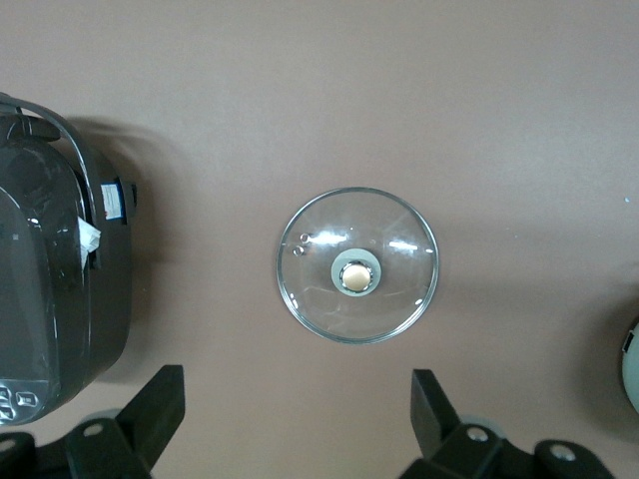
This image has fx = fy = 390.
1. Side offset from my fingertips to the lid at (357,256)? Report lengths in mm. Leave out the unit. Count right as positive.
+60
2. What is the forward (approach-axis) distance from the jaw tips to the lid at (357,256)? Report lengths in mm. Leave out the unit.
387
